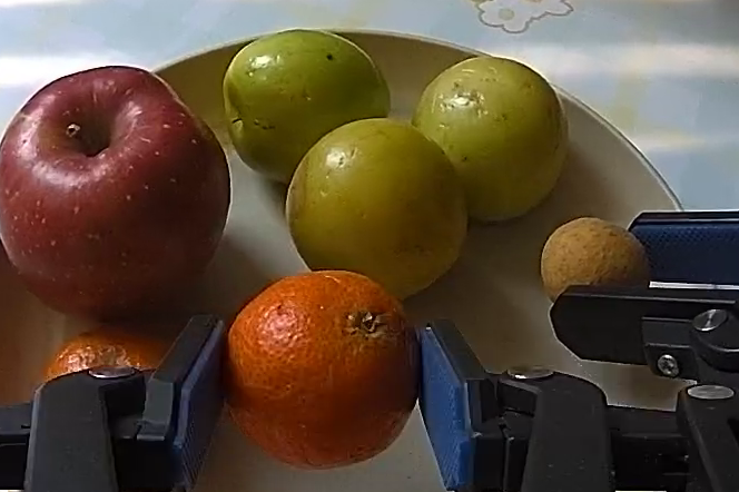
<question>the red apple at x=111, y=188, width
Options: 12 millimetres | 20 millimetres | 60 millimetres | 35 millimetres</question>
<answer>60 millimetres</answer>
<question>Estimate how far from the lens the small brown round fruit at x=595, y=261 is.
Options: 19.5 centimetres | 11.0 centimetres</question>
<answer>19.5 centimetres</answer>
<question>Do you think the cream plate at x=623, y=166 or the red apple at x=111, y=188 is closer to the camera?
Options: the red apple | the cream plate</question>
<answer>the red apple</answer>
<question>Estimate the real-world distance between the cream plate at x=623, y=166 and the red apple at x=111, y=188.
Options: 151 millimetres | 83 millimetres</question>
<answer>151 millimetres</answer>
